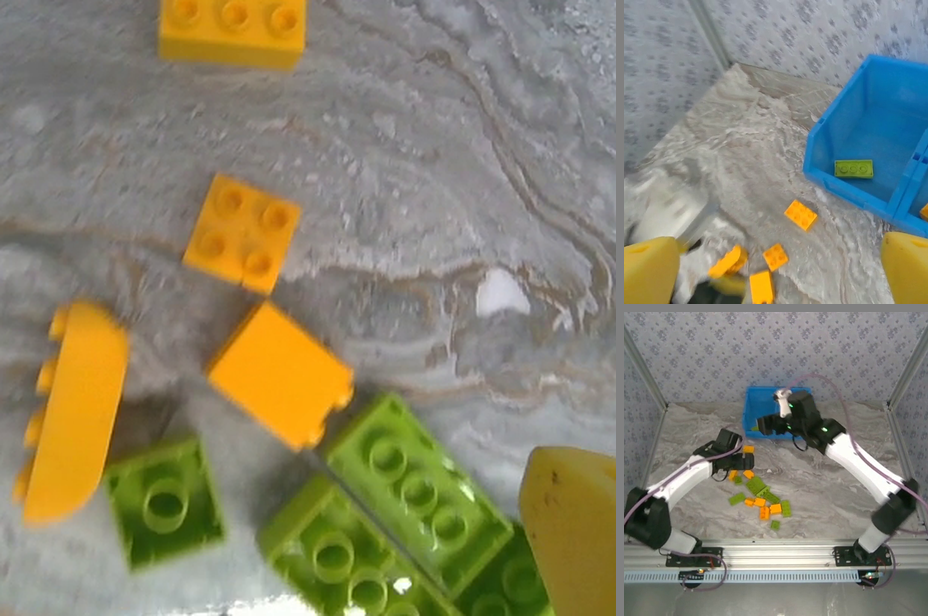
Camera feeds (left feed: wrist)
Operator: What lateral and vertical jog brings the TCP onto the line toward the green square brick at 164,501, in cm?
Robot: left by 2.1 / down by 7.4
Operator: Left of the end effector or right of it, where's the orange block at 280,374?
Robot: right
Operator: Need the left-right offset of the smaller orange square brick at 243,233 wrt the fingertips. Give it in cm.
Robot: right by 0.3
